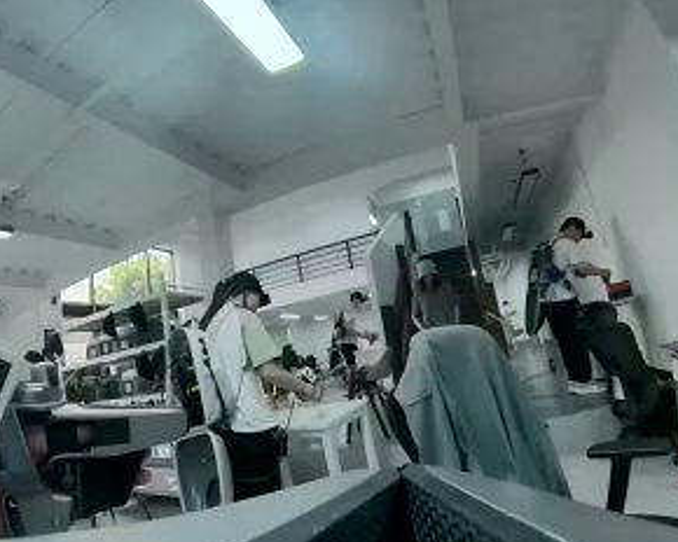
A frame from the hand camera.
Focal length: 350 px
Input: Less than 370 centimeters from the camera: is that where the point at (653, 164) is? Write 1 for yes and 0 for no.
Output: 1
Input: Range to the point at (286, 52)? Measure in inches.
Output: 60.8
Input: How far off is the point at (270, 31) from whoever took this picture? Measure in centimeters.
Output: 141.1
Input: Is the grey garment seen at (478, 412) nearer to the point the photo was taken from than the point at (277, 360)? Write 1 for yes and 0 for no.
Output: 1
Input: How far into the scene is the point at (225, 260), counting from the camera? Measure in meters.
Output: 3.487
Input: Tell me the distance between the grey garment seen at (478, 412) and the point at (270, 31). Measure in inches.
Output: 66.1
